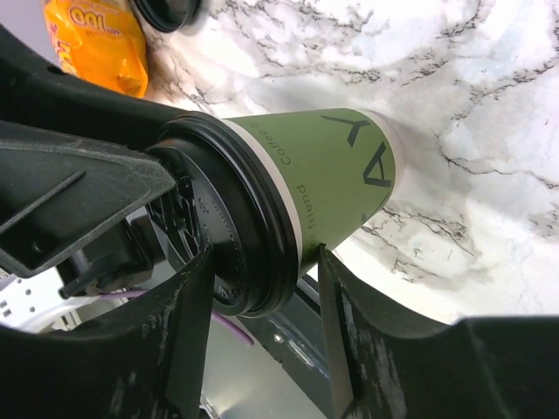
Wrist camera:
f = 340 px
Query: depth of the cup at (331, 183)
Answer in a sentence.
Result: The cup at (331, 183) sits 13.9 centimeters from the camera.
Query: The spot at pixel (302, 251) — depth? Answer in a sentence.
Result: Relative to the camera, the spot at pixel (302, 251) sits at a depth of 12.7 centimeters.
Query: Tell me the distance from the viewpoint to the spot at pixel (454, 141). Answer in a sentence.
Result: The distance from the camera to the spot at pixel (454, 141) comes out to 16.8 centimeters.
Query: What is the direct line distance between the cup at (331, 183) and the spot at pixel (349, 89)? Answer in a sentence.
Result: Taking depth into account, the cup at (331, 183) and the spot at pixel (349, 89) are 8.9 centimeters apart.
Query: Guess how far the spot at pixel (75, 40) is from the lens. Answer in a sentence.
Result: The estimated depth of the spot at pixel (75, 40) from the camera is 31.5 centimeters.
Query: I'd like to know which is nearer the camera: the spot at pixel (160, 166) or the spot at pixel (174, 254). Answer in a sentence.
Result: Out of the spot at pixel (160, 166) and the spot at pixel (174, 254), closest to the camera is the spot at pixel (160, 166).
